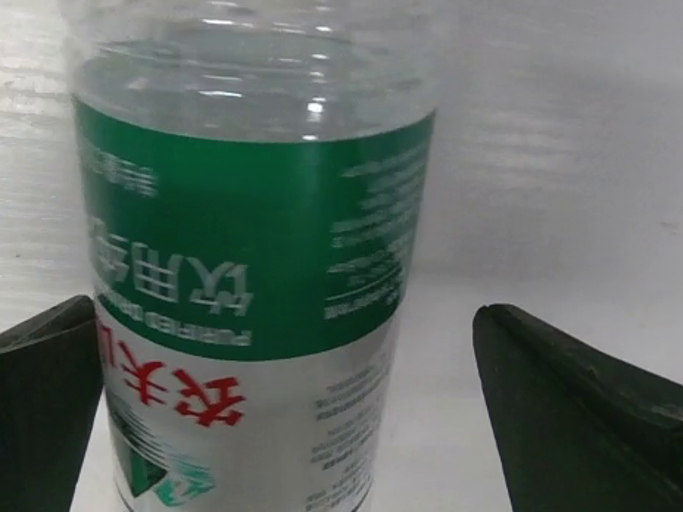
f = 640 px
- camera to the spot at pixel 499,352 distance pls
(in mm)
- 135 millimetres
- Between the spot at pixel 492,152 and the spot at pixel 39,93, which is further from where the shot was taken?
- the spot at pixel 492,152
- The spot at pixel 39,93 from the spot at pixel 492,152, distance, in mm?
- 110 millimetres
- Of the spot at pixel 197,280 and the spot at pixel 55,15, which is a longer way from the camera?
- the spot at pixel 55,15
- Estimate the distance between the camera and the spot at pixel 443,69. (in mm)
- 150 millimetres
- What's the z-distance of the spot at pixel 551,402 from the camera, in mm?
- 109 millimetres
- distance from the spot at pixel 551,402 to the spot at pixel 443,69, in mm?
- 80 millimetres
